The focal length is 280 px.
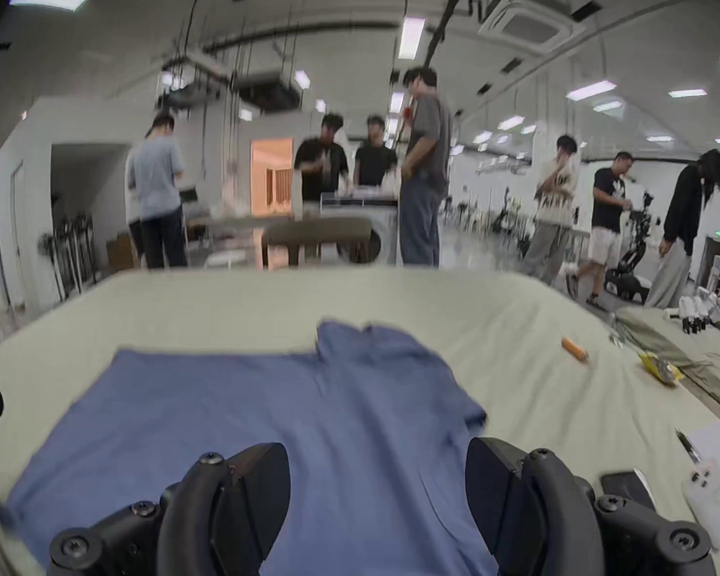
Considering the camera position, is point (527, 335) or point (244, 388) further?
point (527, 335)

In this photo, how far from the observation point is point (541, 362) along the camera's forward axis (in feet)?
1.44

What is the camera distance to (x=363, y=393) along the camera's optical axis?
38.2 centimetres

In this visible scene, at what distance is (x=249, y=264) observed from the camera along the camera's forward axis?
2.01 m

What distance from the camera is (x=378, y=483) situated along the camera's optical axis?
0.24 metres

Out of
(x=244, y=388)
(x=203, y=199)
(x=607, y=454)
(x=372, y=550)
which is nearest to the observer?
(x=372, y=550)

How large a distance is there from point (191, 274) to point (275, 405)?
92.9 centimetres

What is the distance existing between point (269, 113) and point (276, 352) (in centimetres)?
760.3

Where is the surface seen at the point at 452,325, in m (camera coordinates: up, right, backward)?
(-0.081, 0.204, -0.586)

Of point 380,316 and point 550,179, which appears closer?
point 380,316

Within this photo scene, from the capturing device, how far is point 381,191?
211.3cm

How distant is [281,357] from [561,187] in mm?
2792

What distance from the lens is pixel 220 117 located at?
5434mm

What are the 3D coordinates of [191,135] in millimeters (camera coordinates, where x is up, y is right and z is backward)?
(3839, -4173, -5487)

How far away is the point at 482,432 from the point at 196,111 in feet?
26.33

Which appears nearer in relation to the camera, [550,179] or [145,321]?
[145,321]

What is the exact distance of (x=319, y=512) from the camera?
21.0 cm

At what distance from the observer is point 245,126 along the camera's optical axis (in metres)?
6.22

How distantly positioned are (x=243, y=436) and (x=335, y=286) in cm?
58.5

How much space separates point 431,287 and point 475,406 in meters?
0.55

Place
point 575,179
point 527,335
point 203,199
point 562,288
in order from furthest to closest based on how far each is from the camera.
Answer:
point 203,199, point 562,288, point 575,179, point 527,335

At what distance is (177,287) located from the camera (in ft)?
2.88

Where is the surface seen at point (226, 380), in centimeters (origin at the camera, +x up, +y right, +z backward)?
(-14.4, -22.2, -40.6)
